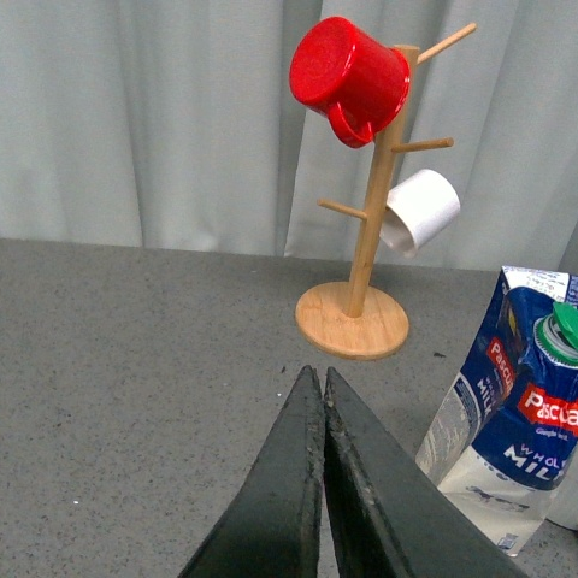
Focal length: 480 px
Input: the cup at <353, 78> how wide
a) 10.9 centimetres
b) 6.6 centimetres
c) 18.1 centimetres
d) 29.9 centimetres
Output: b
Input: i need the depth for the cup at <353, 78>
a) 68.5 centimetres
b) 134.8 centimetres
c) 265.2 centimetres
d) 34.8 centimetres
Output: d
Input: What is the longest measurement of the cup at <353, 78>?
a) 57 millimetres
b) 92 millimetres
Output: b
